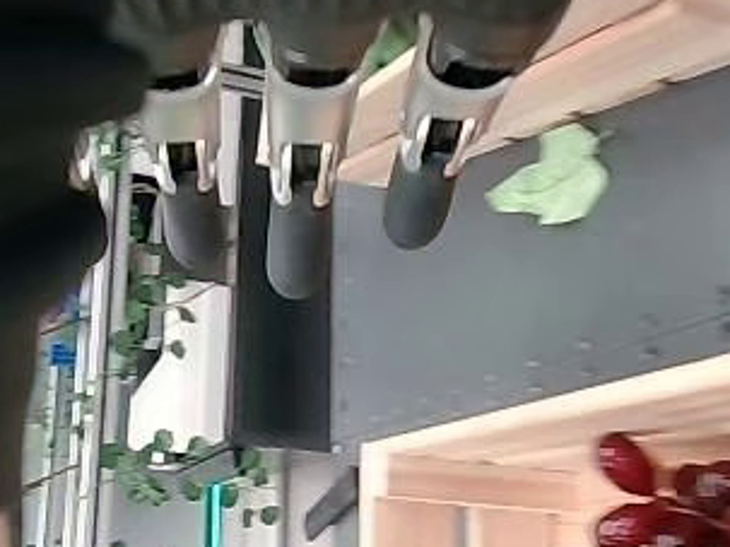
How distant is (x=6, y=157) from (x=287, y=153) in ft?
0.42

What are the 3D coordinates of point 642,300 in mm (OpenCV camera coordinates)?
(146, 18, 457)

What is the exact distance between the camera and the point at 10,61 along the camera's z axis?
0.06 m

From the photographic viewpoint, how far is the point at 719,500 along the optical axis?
31.0 cm

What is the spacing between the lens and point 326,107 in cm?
17.0

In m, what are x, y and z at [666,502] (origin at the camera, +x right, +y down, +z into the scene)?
(0.119, 0.093, 0.325)

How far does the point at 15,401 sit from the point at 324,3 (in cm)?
5.5

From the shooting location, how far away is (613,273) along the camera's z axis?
1.572 ft

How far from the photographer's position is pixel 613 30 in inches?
16.45

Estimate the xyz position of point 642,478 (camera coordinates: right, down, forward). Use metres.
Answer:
(0.110, 0.084, 0.327)

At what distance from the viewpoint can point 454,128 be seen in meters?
0.17

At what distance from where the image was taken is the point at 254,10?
0.295ft

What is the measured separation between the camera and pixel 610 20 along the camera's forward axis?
16.11 inches

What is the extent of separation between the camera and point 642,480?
32.7 centimetres
